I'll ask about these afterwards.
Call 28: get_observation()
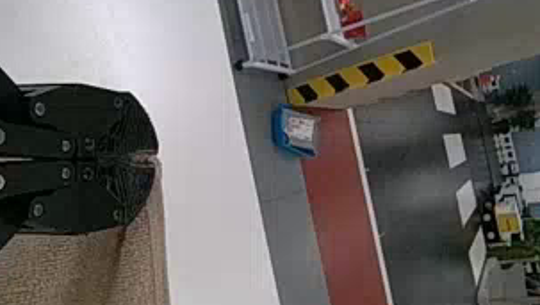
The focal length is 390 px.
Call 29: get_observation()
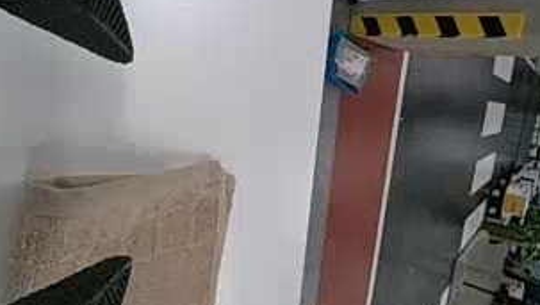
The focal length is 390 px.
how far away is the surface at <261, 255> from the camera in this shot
Around 42 cm
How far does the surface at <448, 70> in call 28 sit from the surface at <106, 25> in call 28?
Around 207 cm
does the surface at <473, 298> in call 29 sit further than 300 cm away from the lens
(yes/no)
Yes
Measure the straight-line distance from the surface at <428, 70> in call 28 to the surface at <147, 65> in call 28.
Around 190 cm
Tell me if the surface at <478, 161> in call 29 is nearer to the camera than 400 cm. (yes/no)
No
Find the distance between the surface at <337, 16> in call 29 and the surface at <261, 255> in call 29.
Around 173 cm
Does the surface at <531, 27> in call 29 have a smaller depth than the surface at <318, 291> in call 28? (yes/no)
Yes
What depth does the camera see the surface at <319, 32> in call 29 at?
Around 42 cm
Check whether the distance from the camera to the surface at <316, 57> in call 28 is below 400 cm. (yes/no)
Yes
